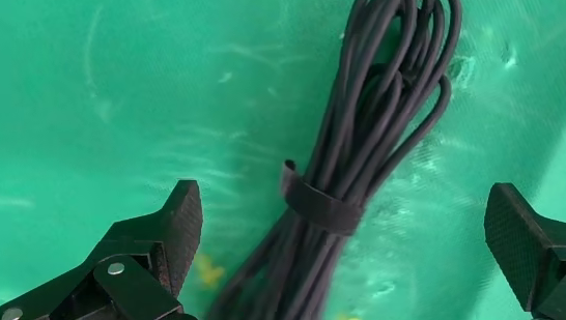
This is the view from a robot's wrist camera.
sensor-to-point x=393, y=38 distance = 16.6 centimeters
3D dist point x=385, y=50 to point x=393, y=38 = 0.5 centimeters
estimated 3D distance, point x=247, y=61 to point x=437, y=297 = 12.8 centimeters
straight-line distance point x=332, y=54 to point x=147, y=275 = 11.0 centimeters
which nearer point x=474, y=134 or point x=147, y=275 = point x=147, y=275
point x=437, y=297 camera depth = 19.1 centimeters
